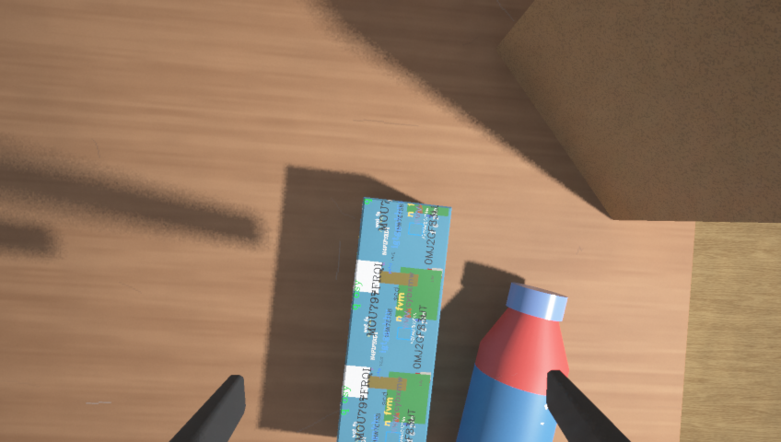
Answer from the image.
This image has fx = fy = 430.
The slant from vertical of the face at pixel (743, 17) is 0°.
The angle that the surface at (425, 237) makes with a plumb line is 90°.
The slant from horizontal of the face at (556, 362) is 34°.
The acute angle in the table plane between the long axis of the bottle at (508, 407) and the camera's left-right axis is 76°.
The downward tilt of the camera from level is 86°.
